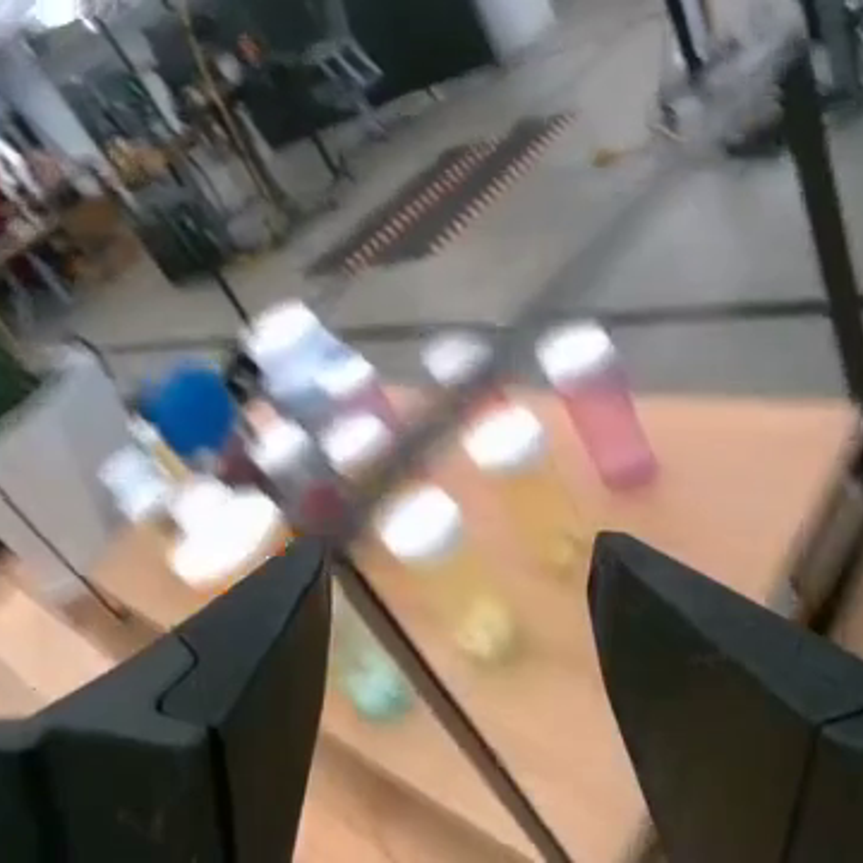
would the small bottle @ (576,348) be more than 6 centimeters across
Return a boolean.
False
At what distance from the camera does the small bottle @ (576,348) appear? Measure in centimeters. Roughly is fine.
Its depth is about 29 centimeters.
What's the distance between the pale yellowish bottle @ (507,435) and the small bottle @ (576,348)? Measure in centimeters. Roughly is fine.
approx 5 centimeters
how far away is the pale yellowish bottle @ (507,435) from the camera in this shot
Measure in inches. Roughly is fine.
About 11 inches from the camera.
